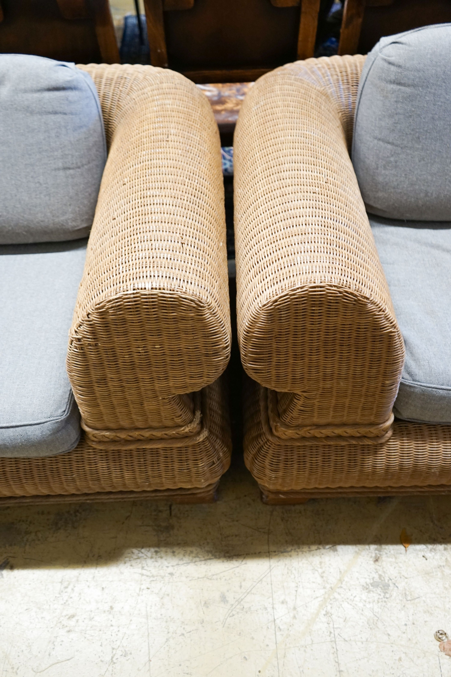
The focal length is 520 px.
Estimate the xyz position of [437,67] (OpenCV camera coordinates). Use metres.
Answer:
(0.41, -0.53, 1.01)

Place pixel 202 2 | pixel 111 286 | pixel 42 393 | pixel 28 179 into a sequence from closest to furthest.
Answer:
1. pixel 111 286
2. pixel 42 393
3. pixel 28 179
4. pixel 202 2

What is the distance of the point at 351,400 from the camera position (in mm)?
874

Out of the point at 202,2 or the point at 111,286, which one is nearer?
the point at 111,286

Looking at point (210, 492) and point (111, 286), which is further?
point (210, 492)

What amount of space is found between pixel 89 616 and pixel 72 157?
0.91 meters

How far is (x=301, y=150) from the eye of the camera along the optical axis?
944 mm

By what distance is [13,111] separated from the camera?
1033 millimetres

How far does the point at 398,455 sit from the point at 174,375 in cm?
46

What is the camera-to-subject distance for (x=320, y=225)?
81cm

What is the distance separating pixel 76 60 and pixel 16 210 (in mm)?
519

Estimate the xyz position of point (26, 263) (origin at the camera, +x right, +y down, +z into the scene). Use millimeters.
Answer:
(-425, -159, 1109)

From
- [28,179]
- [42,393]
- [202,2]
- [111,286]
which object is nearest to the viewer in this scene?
[111,286]

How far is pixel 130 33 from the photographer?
1513mm

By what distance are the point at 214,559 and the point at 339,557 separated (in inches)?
10.3

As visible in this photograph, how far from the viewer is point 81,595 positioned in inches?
40.8

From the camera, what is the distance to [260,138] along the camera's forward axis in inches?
39.7

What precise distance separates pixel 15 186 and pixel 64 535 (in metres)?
0.74

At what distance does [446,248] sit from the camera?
1.09m

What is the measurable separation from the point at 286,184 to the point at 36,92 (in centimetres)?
55

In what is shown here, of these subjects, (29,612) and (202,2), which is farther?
(202,2)

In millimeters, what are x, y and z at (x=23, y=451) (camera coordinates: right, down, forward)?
(-344, 192, 886)

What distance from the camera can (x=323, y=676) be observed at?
0.94 meters
